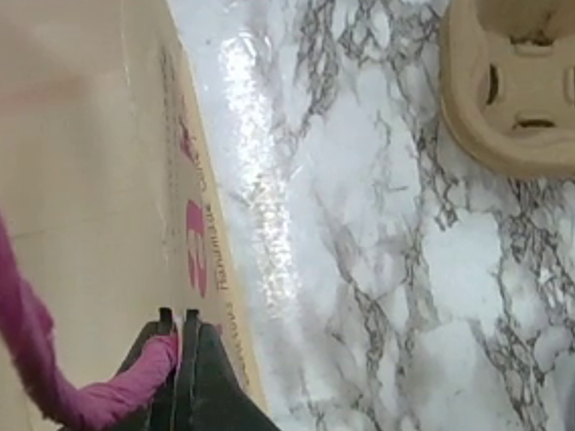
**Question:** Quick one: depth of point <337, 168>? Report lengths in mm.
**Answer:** 429

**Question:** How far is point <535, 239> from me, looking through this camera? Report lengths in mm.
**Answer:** 430

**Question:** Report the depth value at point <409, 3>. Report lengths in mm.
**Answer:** 449

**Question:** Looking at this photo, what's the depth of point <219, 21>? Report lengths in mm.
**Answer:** 439

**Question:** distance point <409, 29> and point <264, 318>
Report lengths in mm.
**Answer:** 178

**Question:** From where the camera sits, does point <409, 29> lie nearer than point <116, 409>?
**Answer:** nope

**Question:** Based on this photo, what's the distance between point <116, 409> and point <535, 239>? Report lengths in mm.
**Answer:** 366

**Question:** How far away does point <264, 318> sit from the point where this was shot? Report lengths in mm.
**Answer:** 412

